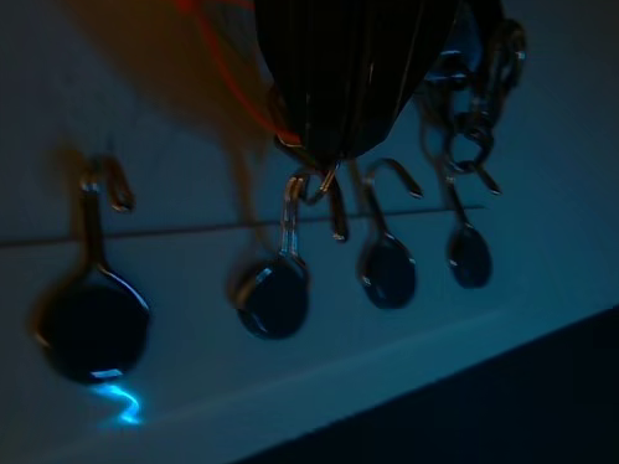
Using depth, how far is the point at <191, 345> from the point at <419, 252>? Measure in millimeters. Roughly is fine.
The point at <191, 345> and the point at <419, 252> are 82 mm apart.
Guess how far the point at <22, 52> is from the lens. Measure in millimeters. Roughly is fine.
Seen from the camera, the point at <22, 52> lies at a depth of 93 mm.
Say whether the point at <87, 226> is located less than 70 mm from the camera that shot this.
no
Who's farther from the camera here, the point at <191, 345> or the point at <365, 292>?
For the point at <191, 345> versus the point at <365, 292>, the deeper object is the point at <365, 292>.
